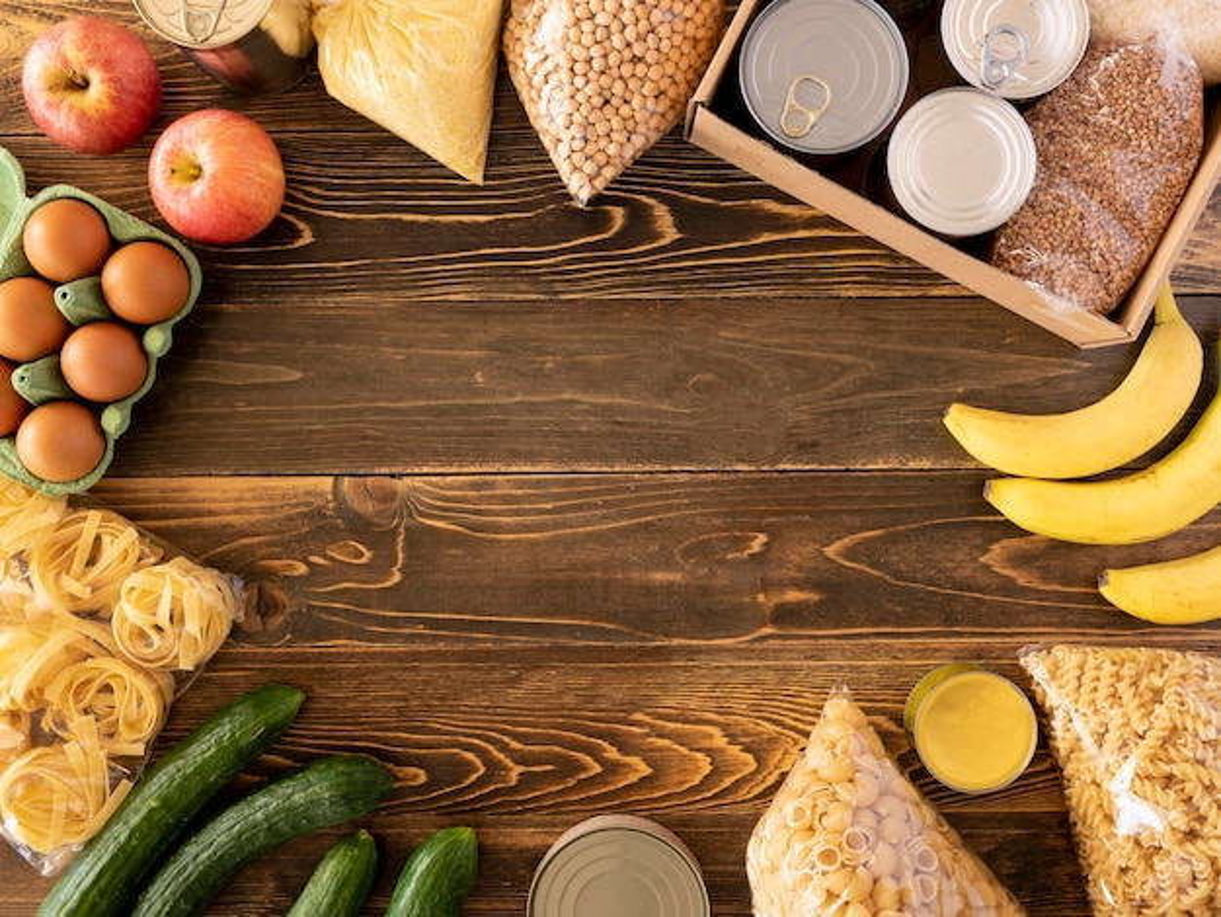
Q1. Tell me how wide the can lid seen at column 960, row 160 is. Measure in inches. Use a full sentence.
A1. Width-wise, the can lid seen at column 960, row 160 comes in at 2.9 in.

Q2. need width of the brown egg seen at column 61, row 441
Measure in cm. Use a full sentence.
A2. A grasp on the brown egg seen at column 61, row 441 requires a jaw opening of about 4.3 cm.

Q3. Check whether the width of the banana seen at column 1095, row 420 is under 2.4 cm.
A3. no

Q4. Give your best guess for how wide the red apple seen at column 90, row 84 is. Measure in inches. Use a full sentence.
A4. In reality, the red apple seen at column 90, row 84 is 2.8 in wide.

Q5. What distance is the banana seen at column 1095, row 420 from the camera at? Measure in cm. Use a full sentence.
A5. From the lens, the banana seen at column 1095, row 420 is about 84.7 cm away.

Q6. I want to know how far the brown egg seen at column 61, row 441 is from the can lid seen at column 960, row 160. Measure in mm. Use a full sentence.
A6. Taking depth into account, the brown egg seen at column 61, row 441 and the can lid seen at column 960, row 160 are 462 mm apart.

